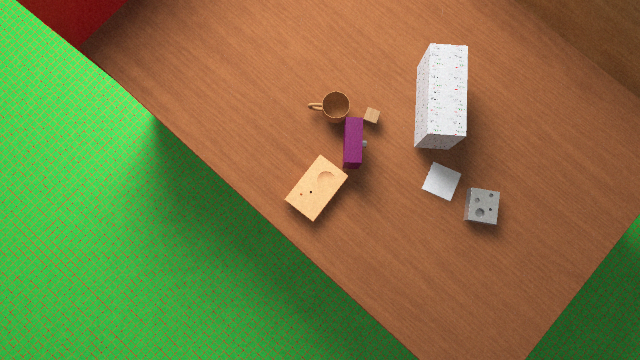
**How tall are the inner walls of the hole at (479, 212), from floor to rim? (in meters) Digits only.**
0.017

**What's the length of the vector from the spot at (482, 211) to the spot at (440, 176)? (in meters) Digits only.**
0.142

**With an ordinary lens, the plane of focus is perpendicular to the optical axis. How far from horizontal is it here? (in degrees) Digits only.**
9

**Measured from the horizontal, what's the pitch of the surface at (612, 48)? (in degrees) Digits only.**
90

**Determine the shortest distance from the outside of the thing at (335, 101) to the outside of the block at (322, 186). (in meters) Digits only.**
0.098

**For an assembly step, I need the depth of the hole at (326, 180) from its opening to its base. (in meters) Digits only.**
0.007

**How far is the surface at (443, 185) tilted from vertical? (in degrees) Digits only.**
90

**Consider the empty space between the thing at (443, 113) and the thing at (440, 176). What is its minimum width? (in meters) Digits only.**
0.038

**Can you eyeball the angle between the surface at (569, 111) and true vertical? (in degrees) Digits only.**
90

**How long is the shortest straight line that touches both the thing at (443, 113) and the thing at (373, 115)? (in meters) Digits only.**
0.101

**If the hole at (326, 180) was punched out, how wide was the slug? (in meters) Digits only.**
0.048

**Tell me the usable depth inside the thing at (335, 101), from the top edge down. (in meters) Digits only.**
0.058

